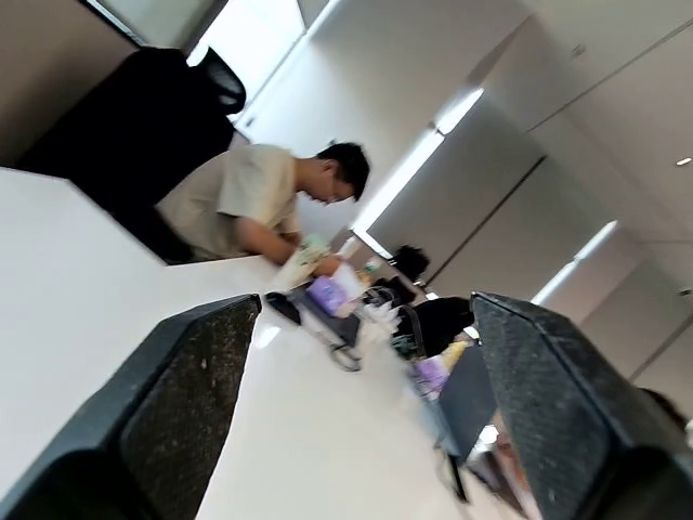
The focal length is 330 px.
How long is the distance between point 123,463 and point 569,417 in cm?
6.9

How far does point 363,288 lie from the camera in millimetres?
950

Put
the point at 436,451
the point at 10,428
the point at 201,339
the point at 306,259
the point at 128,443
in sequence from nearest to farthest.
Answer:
the point at 128,443, the point at 201,339, the point at 10,428, the point at 436,451, the point at 306,259

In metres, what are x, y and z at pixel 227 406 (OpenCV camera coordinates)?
(-0.031, 0.030, 0.079)

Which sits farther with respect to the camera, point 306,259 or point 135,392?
point 306,259

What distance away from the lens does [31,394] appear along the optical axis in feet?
0.77

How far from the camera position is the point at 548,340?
0.208ft

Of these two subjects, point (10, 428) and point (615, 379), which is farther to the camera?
point (10, 428)

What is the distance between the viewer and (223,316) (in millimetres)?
77

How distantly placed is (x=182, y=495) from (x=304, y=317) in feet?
2.45

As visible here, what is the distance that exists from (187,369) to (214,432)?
0.02 m

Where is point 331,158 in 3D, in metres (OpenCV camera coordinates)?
(-0.086, -0.425, 1.134)

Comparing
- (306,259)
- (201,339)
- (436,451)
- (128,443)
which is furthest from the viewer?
(306,259)

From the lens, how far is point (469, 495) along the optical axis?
645 mm

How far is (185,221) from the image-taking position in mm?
1003

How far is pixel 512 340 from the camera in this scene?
7.6 centimetres

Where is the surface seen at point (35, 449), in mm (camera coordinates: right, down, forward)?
(-209, 109, 210)

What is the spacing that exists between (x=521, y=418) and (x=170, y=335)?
0.244 feet

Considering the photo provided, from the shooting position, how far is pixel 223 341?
0.08m

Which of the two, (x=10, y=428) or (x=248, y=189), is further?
(x=248, y=189)

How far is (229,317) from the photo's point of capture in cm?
7.9
